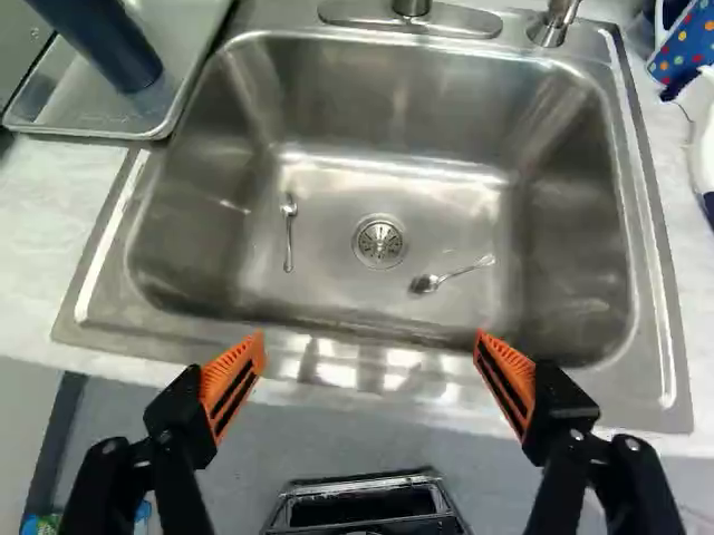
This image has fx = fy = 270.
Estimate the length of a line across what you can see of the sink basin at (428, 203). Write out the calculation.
Physical size ≈ 61.7 cm
Edge pixels: (123, 172), (660, 227)
Apparent size = √((660 − 123)² + (227 − 172)²) = 540 px
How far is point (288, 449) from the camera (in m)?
0.998
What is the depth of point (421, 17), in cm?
36.3
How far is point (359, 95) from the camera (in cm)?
44.2
